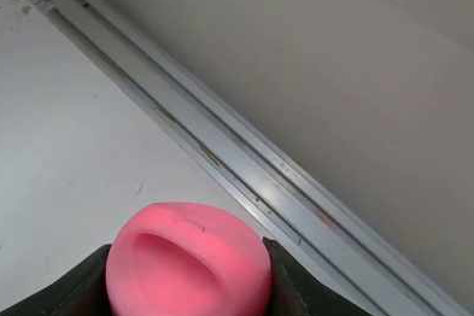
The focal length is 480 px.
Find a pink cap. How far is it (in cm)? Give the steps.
Pixel: (188, 267)
Edges: (109, 297), (268, 297)
Span in the image = 268 - 109 = 159 px
Actual span ≈ 4.0 cm
Depth = focal length * actual span / span in the image = 480 * 4.0 / 159 = 12.1 cm
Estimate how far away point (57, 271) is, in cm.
36.2
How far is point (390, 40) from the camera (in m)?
0.291
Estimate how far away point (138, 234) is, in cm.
12.2
